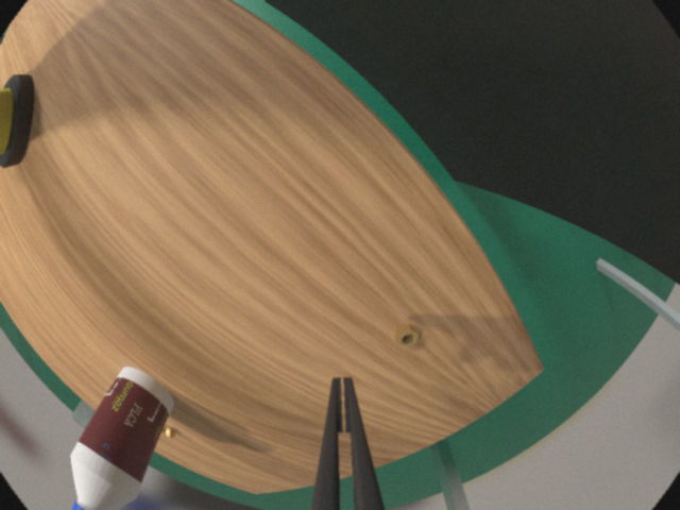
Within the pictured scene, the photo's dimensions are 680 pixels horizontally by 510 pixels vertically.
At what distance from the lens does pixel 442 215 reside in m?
0.123

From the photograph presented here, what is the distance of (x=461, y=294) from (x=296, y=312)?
0.336ft

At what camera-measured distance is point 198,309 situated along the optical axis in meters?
0.140

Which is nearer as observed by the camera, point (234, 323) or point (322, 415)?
point (234, 323)

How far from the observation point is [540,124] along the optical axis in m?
0.210

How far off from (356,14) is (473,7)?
26.2 centimetres

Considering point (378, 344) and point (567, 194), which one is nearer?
point (378, 344)

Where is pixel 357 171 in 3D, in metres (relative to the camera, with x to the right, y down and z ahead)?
(0.008, -0.039, 0.113)

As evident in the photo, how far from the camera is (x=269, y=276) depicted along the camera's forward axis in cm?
13.3

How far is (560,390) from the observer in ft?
4.680

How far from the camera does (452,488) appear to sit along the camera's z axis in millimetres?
1004

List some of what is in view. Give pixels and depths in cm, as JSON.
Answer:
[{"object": "nut", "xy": [408, 338], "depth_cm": 15.2}]

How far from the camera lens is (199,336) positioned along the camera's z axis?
0.149 metres

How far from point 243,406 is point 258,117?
8.68 inches

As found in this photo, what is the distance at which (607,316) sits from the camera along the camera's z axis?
1.092 m

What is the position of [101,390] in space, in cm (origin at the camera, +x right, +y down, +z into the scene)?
(-32.6, 18.5, 19.4)

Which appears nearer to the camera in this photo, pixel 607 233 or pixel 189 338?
pixel 189 338

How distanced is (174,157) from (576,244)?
4.661 feet
